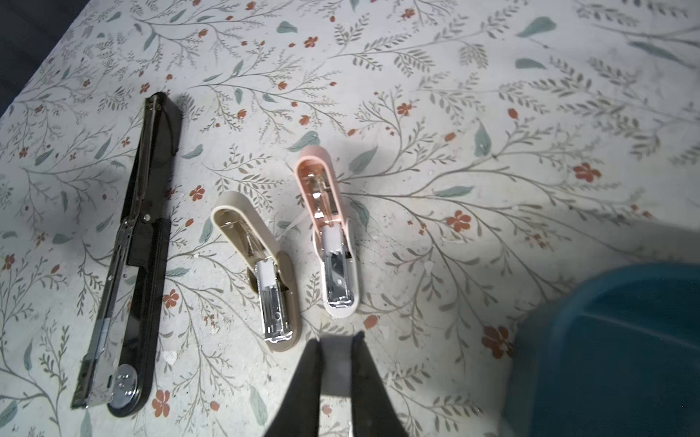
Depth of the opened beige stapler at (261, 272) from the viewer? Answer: 180 mm.
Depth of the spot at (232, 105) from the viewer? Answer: 279 mm.
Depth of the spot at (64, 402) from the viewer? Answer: 216 mm.
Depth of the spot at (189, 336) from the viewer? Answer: 205 mm.
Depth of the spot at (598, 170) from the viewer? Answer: 170 mm.
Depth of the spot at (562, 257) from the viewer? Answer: 159 mm.
